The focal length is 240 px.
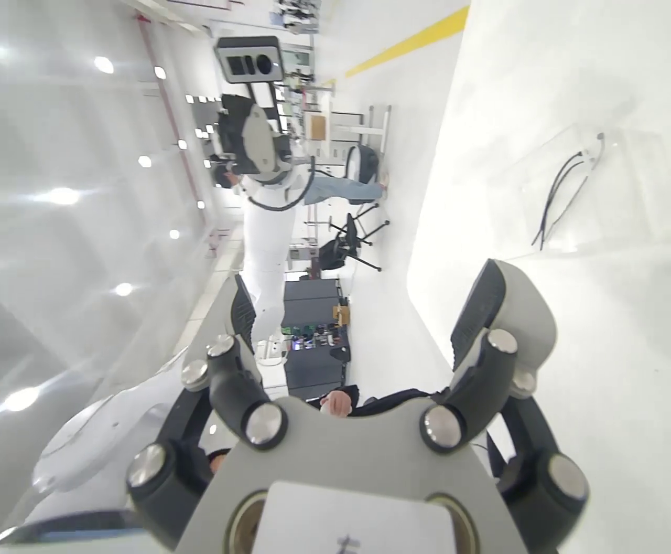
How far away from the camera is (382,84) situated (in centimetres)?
259.6

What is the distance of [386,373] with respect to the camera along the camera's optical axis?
2.848m

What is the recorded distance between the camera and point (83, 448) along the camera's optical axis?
0.316 metres

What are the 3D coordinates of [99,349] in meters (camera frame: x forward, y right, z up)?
(3.418, -3.752, -1.327)

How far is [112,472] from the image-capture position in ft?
1.067

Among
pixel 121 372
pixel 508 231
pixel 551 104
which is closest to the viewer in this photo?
pixel 551 104

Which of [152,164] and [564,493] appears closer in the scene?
[564,493]

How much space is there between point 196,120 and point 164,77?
2.946 ft

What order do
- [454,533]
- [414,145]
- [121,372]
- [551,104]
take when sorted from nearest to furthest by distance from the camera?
[454,533]
[551,104]
[414,145]
[121,372]

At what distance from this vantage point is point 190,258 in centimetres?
523.5

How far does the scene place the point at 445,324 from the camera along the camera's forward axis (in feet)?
1.350

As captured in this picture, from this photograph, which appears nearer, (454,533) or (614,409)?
(454,533)

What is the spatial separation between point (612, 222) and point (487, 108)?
0.210 meters

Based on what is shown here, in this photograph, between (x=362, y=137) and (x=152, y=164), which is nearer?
(x=362, y=137)

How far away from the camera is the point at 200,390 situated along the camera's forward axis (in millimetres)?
74

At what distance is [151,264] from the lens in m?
4.315

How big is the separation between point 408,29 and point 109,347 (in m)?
5.542

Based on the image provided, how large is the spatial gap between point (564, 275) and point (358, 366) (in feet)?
15.279

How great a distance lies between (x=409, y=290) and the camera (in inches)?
21.04

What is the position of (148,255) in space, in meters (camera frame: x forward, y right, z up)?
(4.272, -3.799, 0.057)

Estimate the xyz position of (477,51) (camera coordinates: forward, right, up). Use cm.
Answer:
(32.0, 16.6, 28.3)

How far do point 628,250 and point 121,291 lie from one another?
17.743 ft

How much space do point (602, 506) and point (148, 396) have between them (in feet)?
1.861
